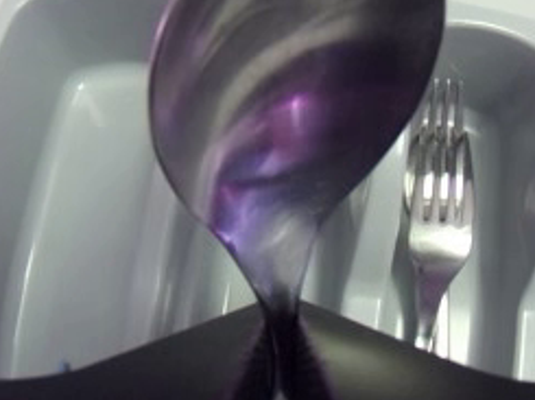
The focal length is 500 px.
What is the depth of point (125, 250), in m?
0.189
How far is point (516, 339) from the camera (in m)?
0.157
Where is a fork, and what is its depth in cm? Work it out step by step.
Position in the image: (435, 228)
Edge pixels: (440, 79), (440, 309)
Span in pixels = 309 − 79 = 230 px
Physical span ≈ 8.5 cm
Depth = focal length × physical span ÷ span in pixels = 500 × 8.5 ÷ 230 = 18.5 cm
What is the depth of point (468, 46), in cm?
16.4
